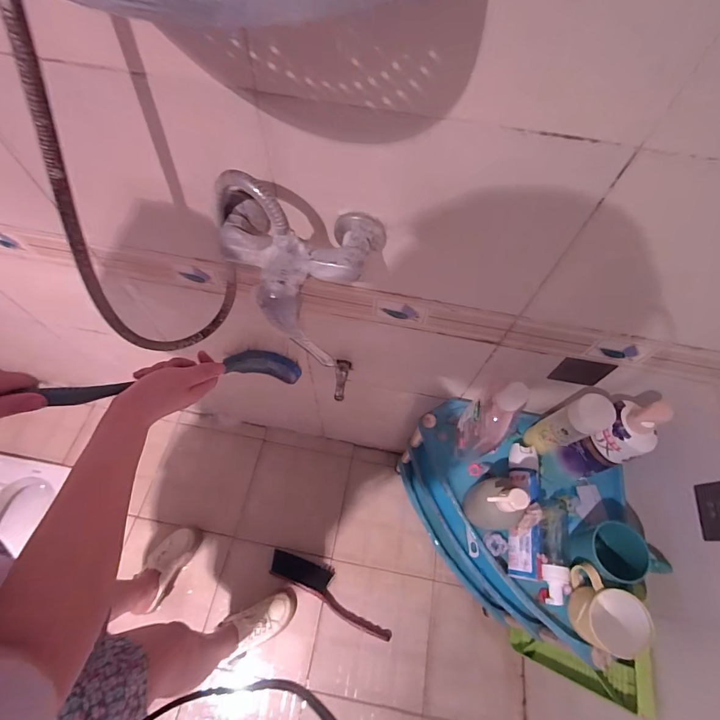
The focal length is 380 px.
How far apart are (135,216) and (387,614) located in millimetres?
1120

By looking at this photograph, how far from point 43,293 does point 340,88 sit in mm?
756

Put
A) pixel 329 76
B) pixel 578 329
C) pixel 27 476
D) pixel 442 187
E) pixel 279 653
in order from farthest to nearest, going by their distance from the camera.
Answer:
pixel 27 476, pixel 279 653, pixel 578 329, pixel 442 187, pixel 329 76

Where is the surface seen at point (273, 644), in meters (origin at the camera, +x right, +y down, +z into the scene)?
(-0.230, 0.758, 1.016)

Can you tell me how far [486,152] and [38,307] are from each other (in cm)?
94.6

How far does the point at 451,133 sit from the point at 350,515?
42.46 inches

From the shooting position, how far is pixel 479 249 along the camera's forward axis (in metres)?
0.445

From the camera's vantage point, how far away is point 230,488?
1.216 metres

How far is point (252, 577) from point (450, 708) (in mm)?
639

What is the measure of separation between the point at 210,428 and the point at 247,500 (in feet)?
0.893

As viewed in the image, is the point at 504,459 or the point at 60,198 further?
the point at 504,459

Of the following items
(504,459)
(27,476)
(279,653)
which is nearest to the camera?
(504,459)

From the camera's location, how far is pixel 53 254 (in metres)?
0.630

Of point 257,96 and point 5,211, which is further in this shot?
point 5,211

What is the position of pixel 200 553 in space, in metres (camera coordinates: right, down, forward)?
(-0.466, 0.565, 1.113)

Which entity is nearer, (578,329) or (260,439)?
(578,329)

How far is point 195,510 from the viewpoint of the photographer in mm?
1191

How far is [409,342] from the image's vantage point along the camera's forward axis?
0.661m

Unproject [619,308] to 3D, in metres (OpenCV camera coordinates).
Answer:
(0.318, -0.063, 0.466)

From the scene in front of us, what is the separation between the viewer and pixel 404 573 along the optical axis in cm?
110.4

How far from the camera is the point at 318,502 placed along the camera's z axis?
3.908 ft

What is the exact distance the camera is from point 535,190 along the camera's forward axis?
364mm

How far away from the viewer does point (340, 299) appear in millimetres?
587
